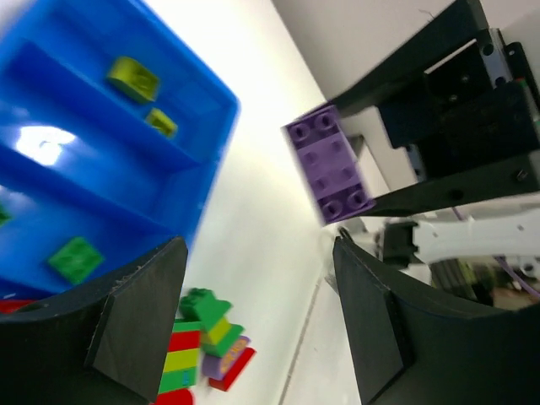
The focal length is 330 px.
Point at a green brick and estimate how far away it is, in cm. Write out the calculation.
Location: (218, 350)
Opposite edges: (207, 353), (243, 330)
Span in pixels = sqrt((243 - 207)^2 + (353 - 330)^2) = 43 px
Real span: about 5.1 cm
Depth = focal length * real span / span in pixels = 330 * 5.1 / 43 = 39.1 cm
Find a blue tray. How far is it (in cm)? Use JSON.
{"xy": [89, 172], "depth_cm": 32.5}
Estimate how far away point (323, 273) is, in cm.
64.2
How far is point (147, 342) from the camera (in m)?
0.105
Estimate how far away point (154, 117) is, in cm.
36.7
